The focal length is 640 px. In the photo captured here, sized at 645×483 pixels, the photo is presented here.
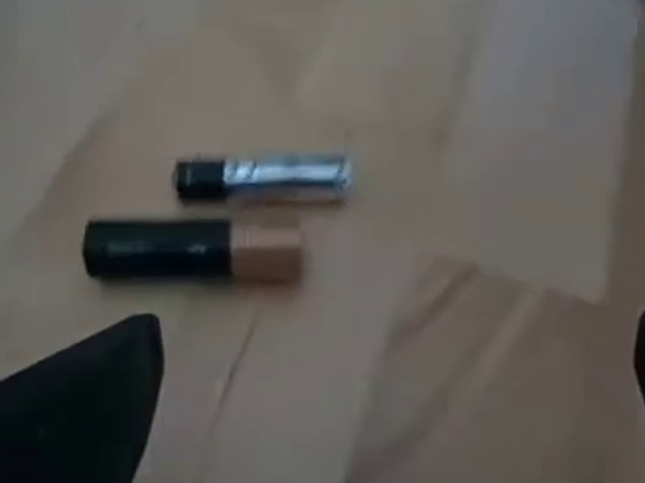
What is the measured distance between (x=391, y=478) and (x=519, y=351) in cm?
4.0

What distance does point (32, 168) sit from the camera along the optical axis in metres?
0.160

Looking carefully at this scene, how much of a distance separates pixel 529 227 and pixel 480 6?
83 millimetres

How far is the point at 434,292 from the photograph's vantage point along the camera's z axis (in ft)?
0.486

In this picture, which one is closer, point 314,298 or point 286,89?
point 314,298

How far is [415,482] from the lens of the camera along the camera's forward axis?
12.6 centimetres

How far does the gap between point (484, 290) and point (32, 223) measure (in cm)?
10.7

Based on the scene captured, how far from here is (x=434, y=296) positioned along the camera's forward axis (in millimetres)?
147

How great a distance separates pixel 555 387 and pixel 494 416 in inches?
0.62

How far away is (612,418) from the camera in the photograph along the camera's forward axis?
0.442ft

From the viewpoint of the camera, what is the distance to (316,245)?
0.501ft

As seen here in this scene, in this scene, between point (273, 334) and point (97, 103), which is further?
point (97, 103)

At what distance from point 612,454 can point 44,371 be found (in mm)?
110

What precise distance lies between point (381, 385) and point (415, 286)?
2.5cm

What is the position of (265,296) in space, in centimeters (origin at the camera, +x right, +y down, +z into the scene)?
(-1.3, 1.2, 14.5)

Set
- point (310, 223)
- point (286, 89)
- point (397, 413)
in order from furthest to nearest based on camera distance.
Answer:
point (286, 89)
point (310, 223)
point (397, 413)

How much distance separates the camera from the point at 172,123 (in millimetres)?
170

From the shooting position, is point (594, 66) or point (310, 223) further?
point (594, 66)

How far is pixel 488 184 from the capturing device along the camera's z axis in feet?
0.542

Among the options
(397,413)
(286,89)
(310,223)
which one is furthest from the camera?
(286,89)

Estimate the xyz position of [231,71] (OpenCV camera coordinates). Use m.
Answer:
(-0.026, -0.048, 0.181)

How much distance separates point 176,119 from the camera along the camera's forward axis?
171mm

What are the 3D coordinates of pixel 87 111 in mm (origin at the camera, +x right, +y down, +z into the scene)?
(-62, -35, 170)
